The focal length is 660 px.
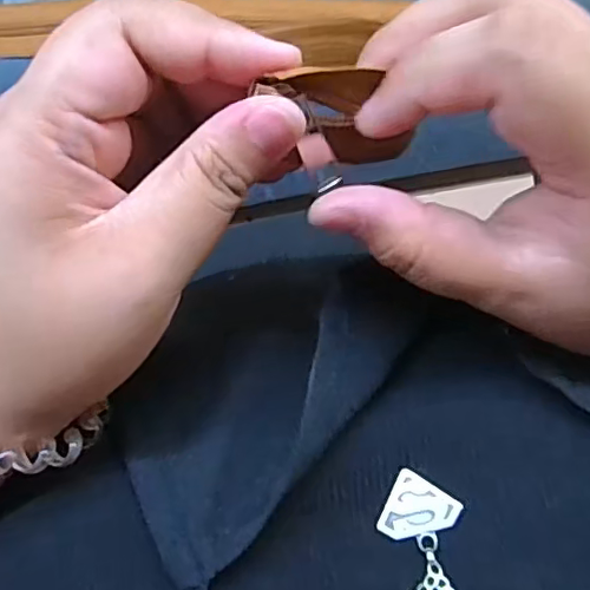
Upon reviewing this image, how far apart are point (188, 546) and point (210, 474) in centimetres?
2.1

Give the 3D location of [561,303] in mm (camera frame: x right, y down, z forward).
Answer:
(72, 2, 183)

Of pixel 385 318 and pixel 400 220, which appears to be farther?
pixel 385 318

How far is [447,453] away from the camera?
0.674ft

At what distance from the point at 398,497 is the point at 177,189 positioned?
11.4 centimetres

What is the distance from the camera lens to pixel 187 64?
159mm

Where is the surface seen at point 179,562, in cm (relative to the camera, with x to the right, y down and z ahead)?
(-3.2, 7.2, 18.1)

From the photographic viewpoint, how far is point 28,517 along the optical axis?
20.4 cm

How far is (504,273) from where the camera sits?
18.0cm

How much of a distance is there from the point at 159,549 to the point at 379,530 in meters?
0.07

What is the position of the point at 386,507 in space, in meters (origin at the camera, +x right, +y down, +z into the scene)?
(0.027, 0.064, 0.204)

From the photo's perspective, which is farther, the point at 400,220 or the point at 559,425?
the point at 559,425

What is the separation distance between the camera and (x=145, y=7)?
0.15 m

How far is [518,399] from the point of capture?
0.21 m

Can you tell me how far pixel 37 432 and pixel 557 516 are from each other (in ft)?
0.49

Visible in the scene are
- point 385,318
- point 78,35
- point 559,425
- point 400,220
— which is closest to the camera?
point 78,35

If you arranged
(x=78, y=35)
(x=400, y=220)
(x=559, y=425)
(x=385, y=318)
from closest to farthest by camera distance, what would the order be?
(x=78, y=35) → (x=400, y=220) → (x=559, y=425) → (x=385, y=318)

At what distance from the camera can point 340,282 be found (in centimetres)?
21.0

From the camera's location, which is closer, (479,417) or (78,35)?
(78,35)

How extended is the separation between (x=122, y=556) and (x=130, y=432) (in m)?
0.04

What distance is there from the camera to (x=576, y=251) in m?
0.17

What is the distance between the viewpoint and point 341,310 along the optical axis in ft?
0.69
